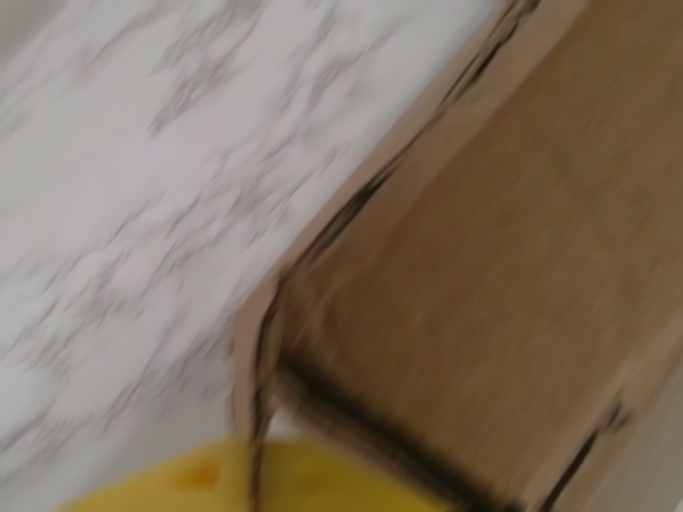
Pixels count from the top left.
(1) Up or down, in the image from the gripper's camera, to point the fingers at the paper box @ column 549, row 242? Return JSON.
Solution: {"value": "up"}
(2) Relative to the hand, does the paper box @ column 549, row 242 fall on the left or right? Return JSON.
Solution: {"value": "right"}
